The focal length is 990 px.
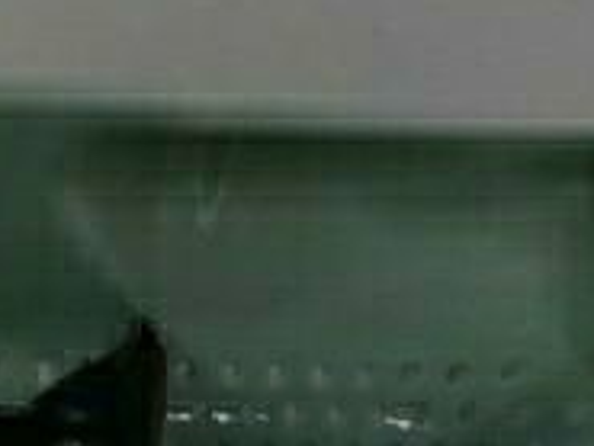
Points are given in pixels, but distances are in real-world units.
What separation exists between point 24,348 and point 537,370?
9.6 cm

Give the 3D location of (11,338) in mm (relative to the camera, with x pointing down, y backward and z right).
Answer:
(21, -179, -52)

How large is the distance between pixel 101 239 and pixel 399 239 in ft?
0.182

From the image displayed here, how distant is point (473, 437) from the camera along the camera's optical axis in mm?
192

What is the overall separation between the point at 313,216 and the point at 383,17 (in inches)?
1.53

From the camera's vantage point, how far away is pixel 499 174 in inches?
7.39

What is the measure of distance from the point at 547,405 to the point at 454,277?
0.099 ft

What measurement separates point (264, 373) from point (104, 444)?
0.241 feet

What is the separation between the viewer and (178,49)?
0.179 m

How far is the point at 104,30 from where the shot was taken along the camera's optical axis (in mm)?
178

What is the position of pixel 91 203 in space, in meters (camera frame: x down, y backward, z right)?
(-0.003, -0.180, -0.038)

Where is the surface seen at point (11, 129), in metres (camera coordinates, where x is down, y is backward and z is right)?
(-0.017, -0.176, -0.052)

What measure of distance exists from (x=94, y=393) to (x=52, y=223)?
0.056m

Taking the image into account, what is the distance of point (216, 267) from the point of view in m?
0.184

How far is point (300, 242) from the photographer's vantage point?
185mm

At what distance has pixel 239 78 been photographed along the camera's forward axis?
7.11 inches

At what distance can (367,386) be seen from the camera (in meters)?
0.190

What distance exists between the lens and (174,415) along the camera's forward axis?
0.186 metres
